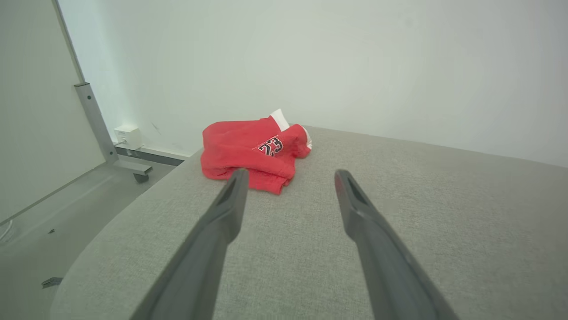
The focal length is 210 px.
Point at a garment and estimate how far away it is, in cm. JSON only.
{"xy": [259, 146], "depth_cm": 32.5}
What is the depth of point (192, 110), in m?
0.813
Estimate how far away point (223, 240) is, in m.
0.077
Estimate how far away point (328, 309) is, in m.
0.189
